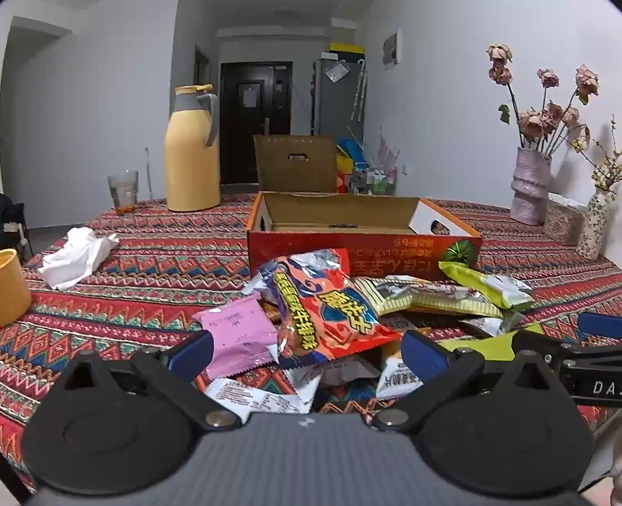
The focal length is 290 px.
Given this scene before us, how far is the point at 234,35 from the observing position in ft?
11.865

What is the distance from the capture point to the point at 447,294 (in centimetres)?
27.8

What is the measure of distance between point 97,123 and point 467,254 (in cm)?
329.7

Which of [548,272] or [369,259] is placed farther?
[548,272]

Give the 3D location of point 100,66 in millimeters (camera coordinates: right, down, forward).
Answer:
(-2119, -1912, 1956)

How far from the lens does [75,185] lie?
7.896 feet

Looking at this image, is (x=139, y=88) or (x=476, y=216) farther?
(x=139, y=88)

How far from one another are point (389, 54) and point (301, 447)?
2746 mm

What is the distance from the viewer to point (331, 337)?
0.209 metres

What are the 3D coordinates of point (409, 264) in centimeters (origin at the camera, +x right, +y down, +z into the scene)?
(13.0, 1.4, 37.5)

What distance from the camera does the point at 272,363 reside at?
23.8cm

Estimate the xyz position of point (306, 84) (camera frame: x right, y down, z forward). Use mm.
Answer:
(-62, -2773, 4305)

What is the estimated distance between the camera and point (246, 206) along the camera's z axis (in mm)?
717

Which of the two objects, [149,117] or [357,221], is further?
[149,117]

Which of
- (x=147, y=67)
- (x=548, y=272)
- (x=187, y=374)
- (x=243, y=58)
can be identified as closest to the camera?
(x=187, y=374)

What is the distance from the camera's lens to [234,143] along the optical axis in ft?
15.040

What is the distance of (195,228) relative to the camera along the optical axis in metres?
0.552

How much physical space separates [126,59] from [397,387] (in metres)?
3.283

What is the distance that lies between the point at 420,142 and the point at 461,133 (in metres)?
0.488

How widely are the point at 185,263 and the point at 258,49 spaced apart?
16.021 feet

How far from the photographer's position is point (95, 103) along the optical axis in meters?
2.105

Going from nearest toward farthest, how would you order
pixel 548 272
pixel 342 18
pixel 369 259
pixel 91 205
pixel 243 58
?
pixel 369 259, pixel 548 272, pixel 91 205, pixel 342 18, pixel 243 58

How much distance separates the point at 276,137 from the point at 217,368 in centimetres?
122.6
